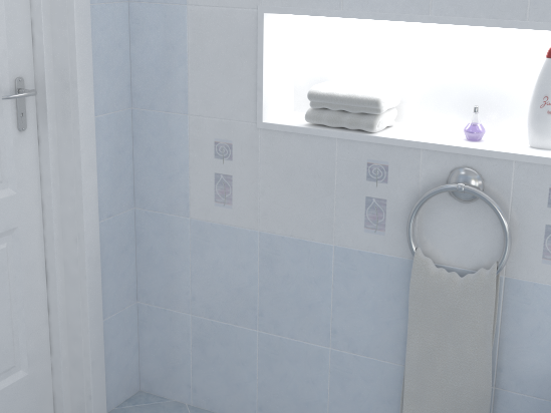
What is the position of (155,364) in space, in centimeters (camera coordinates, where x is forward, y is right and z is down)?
(307, -41, 54)

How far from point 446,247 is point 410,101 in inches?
17.7

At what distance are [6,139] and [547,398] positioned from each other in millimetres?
1672

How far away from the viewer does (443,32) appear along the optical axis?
250 centimetres

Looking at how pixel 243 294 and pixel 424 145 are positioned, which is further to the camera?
pixel 243 294

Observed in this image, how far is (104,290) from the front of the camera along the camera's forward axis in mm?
2866

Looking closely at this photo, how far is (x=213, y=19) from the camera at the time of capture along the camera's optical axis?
2622 millimetres

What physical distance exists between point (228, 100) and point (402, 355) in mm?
913

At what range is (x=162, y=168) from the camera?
2848 millimetres

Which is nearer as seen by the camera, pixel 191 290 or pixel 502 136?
pixel 502 136

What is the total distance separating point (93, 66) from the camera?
2.65 meters

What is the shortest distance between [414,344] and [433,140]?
0.57 metres

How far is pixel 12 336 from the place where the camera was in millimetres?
2694

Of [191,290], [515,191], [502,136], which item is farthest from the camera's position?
[191,290]

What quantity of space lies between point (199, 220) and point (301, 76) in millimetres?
555

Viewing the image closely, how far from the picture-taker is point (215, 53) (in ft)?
8.68

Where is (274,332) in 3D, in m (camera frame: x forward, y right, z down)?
(2.79, 0.00, 0.39)

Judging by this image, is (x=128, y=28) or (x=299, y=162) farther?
(x=128, y=28)

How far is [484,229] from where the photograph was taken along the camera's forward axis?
2.38 metres

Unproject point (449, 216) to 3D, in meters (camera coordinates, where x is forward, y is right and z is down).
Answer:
(2.42, 0.47, 0.03)

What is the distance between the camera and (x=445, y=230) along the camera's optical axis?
2.43m

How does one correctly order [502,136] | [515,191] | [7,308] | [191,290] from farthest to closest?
[191,290]
[7,308]
[502,136]
[515,191]

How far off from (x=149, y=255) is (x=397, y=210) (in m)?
0.91
